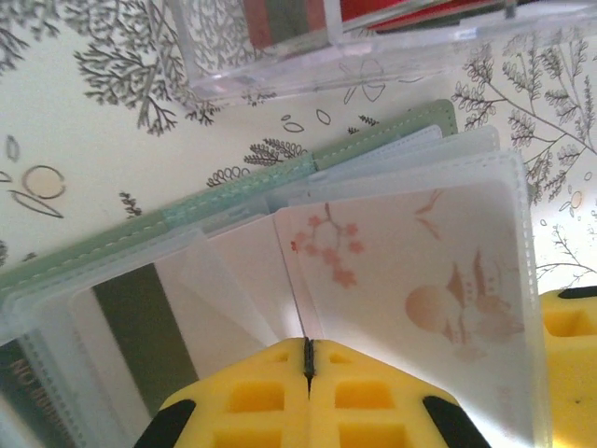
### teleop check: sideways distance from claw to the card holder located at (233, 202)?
Left 2.0 centimeters.

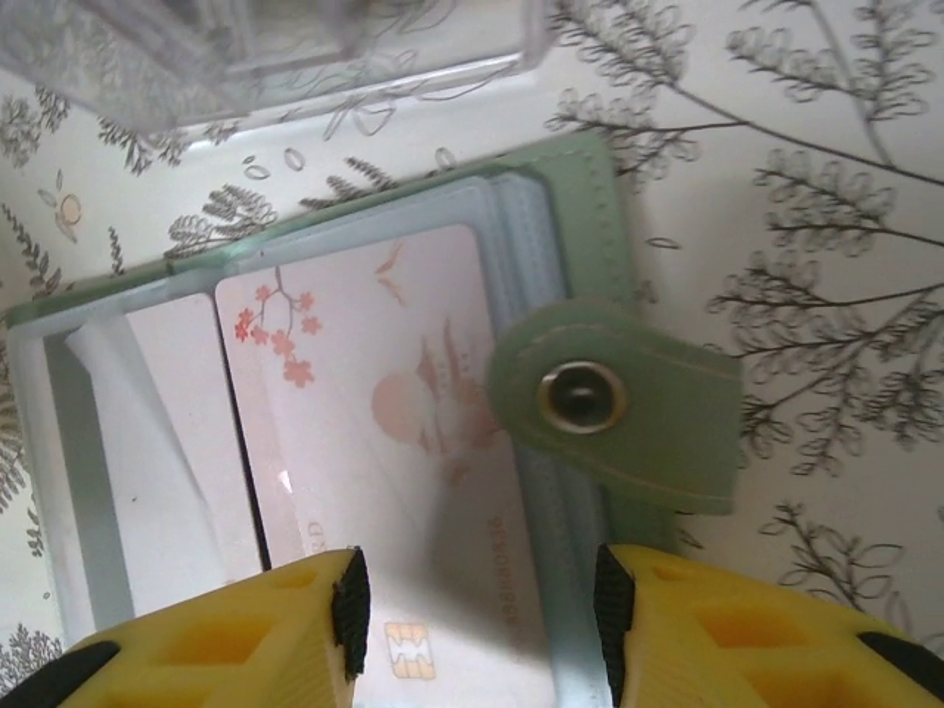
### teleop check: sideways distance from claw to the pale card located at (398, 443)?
Left 1.5 centimeters.

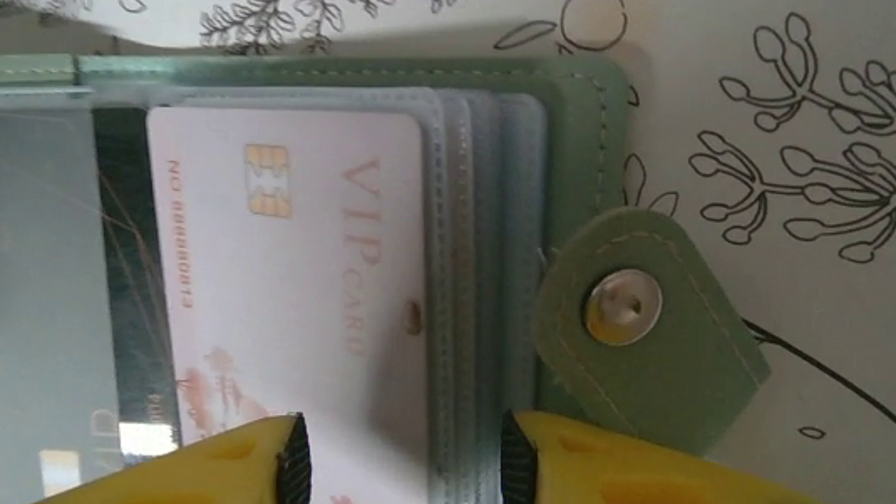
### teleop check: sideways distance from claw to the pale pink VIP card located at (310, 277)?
Left 1.4 centimeters.

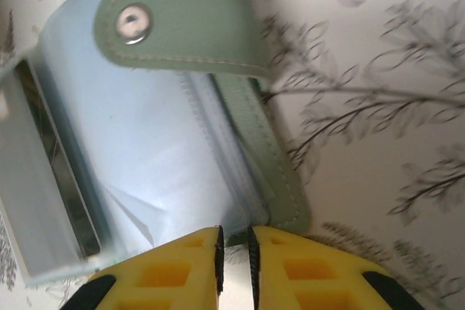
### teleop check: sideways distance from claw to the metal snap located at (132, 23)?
Left 2.7 centimeters.

